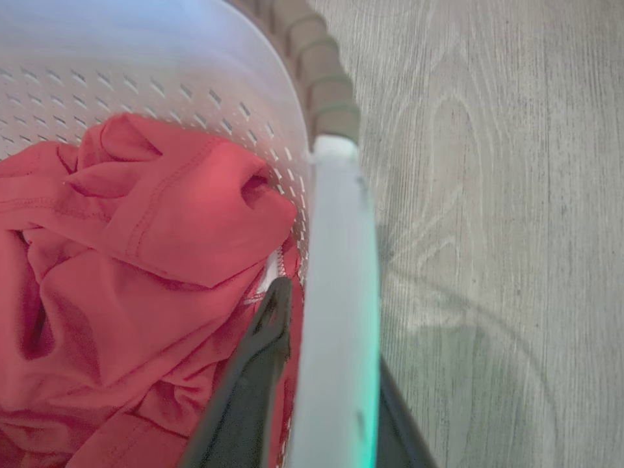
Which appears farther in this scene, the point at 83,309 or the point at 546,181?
the point at 546,181

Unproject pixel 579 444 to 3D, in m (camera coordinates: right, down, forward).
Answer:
(0.172, 0.135, 0.202)

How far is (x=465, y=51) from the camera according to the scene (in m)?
0.249

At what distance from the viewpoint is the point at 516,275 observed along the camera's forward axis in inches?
8.72

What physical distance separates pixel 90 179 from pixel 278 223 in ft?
0.318

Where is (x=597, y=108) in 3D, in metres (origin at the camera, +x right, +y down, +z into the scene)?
(0.214, -0.094, 0.237)

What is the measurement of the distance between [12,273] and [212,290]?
0.351 ft

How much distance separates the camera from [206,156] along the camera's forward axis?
0.137 meters

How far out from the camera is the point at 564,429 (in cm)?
20.4

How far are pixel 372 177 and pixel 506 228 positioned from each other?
100 mm

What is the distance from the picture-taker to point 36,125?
167 millimetres

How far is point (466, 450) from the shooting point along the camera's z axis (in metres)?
0.205

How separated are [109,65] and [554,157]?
283mm

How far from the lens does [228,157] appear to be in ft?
0.453

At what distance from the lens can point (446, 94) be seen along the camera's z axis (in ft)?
0.802

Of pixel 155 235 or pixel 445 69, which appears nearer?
pixel 155 235

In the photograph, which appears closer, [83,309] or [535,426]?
[83,309]

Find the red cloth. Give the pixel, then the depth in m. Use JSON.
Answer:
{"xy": [83, 273], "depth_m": 0.149}
